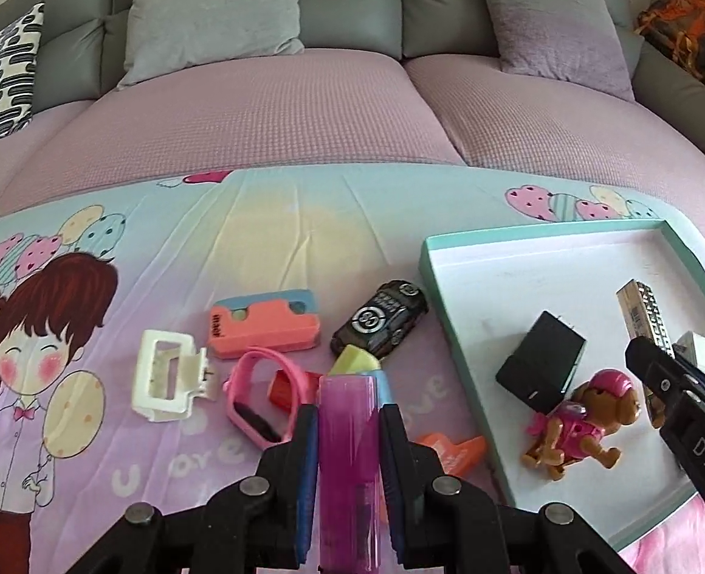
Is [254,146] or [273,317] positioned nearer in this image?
[273,317]

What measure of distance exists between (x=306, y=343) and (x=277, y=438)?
6.2cm

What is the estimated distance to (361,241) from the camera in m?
0.293

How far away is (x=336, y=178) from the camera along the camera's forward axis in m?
0.351

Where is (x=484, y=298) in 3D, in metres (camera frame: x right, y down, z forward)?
(0.095, 0.007, 0.258)

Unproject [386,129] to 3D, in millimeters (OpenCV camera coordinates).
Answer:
(44, -201, 445)

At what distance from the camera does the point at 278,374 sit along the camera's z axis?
0.205 metres

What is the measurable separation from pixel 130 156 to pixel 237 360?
367 millimetres

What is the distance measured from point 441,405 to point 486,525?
0.516ft

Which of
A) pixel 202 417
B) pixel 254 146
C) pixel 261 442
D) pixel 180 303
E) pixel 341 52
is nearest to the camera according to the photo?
pixel 261 442

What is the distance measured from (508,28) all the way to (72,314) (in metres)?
0.893

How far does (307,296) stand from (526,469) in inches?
6.84

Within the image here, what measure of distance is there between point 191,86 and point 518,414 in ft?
2.209

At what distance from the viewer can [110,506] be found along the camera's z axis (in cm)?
16.0

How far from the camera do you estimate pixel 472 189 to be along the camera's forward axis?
1.132 ft

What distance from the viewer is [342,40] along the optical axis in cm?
73.2

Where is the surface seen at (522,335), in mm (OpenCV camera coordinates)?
(118, 31, 239)

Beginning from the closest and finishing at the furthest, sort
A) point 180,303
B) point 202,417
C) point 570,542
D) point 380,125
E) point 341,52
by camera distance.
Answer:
1. point 570,542
2. point 202,417
3. point 180,303
4. point 380,125
5. point 341,52

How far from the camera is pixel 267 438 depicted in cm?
18.4

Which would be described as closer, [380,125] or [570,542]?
[570,542]

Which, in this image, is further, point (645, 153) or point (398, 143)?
point (645, 153)

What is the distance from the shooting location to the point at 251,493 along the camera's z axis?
0.069m

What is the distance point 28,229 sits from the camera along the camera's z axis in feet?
1.037
